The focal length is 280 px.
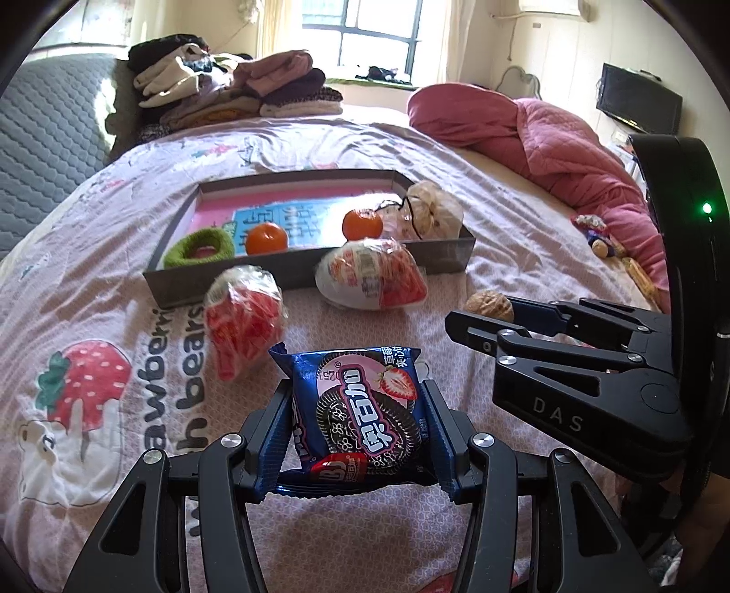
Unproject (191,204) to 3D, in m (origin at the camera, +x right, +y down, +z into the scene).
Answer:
(-0.222, -0.142, 0.302)

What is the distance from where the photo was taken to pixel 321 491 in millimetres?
85

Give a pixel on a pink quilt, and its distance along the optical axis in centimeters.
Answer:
(539,137), 55.9 centimeters

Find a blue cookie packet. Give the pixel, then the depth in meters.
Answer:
[361, 411], 0.099 meters

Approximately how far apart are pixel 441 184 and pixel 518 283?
282 mm

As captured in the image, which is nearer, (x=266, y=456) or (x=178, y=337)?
(x=266, y=456)

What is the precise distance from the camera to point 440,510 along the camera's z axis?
115mm

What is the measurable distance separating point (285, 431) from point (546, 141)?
849 millimetres

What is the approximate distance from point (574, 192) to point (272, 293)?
2.514 ft

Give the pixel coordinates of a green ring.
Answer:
(199, 242)

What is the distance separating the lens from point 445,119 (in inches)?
28.85

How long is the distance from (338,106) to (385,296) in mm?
1302

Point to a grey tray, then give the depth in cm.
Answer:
[301, 274], 21.9 cm

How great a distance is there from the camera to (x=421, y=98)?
2.467ft

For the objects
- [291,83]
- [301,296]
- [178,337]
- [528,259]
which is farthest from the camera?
[291,83]

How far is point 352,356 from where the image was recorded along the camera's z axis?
0.113 metres

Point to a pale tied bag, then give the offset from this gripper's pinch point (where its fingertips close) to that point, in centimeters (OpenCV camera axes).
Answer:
[431, 212], offset (7.1, -13.5, 13.3)

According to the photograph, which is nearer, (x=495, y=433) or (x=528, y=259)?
(x=495, y=433)

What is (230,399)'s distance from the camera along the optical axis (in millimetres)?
152

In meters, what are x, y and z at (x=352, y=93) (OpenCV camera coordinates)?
(-0.083, -2.204, 2.206)

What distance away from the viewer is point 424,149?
623 mm

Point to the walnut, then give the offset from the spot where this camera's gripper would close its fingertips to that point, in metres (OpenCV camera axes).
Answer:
(489, 307), offset (0.075, -0.038, 0.022)

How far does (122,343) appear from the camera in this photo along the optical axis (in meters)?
0.163
